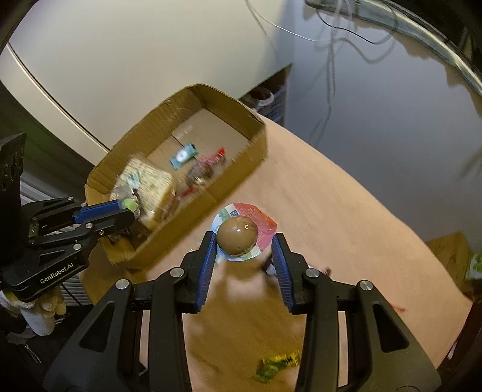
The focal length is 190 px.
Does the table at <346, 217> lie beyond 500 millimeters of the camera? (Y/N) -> N
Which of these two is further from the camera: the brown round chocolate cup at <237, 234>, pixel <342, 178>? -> Pixel <342, 178>
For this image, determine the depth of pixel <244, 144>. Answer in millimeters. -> 269 millimeters
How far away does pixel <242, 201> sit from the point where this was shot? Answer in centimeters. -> 24.1 centimeters
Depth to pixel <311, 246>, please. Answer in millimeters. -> 208 millimeters
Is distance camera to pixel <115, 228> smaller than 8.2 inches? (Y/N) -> Y
